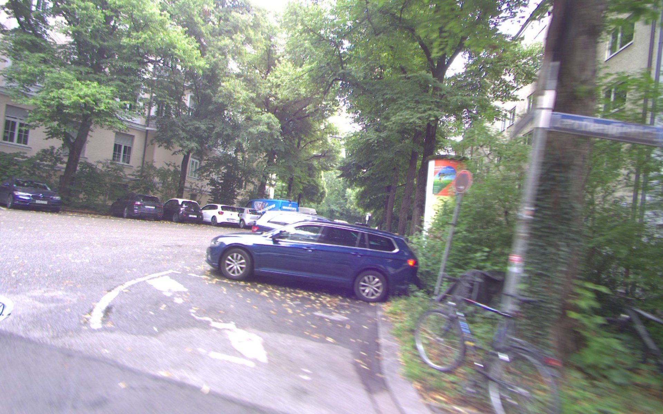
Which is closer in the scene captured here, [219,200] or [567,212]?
[567,212]

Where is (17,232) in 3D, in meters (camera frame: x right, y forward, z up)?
(-7.82, 8.44, -0.40)

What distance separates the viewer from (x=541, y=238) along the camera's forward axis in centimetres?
377

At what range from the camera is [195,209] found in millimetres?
20904

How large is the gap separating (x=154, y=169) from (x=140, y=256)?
55.7 feet

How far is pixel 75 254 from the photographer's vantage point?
23.2 ft

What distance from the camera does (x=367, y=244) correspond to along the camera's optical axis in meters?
6.96

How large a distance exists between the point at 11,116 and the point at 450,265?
28.7 meters

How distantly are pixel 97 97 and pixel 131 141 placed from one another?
46.6 feet

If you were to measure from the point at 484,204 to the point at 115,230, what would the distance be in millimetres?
11345

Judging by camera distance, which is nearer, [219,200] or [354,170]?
[219,200]

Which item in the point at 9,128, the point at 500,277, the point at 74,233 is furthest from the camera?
the point at 9,128

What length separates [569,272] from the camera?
12.1ft

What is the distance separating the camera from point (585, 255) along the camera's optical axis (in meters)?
3.74

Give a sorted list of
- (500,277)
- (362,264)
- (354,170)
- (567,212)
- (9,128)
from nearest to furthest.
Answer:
1. (567,212)
2. (500,277)
3. (362,264)
4. (9,128)
5. (354,170)

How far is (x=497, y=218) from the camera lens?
685cm

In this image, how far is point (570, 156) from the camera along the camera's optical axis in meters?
3.73

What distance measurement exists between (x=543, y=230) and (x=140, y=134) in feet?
100

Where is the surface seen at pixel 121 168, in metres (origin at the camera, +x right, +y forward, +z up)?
(-13.52, 21.74, 2.92)

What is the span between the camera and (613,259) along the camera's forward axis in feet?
21.6

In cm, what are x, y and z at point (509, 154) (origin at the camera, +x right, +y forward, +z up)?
(484, 935, 164)

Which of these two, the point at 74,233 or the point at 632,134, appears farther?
the point at 74,233

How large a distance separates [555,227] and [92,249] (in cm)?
905
